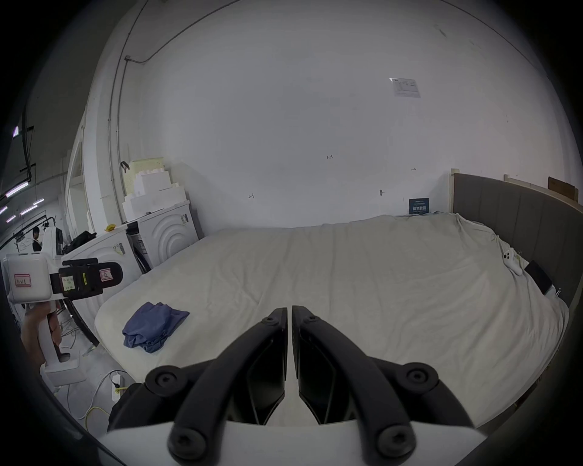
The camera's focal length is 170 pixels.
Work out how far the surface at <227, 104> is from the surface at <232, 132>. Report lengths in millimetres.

Somewhere around 270 mm.

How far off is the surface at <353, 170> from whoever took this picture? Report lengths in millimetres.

Somewhere near 1101 mm.

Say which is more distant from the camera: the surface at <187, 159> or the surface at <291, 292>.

Looks like the surface at <187, 159>.

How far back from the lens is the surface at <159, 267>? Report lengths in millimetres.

About 873 mm from the camera.

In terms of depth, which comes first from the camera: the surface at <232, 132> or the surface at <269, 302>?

The surface at <269, 302> is in front.

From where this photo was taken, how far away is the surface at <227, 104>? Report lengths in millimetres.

Close to 1096 mm.

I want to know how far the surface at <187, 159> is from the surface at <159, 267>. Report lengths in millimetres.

About 1046 mm apart.

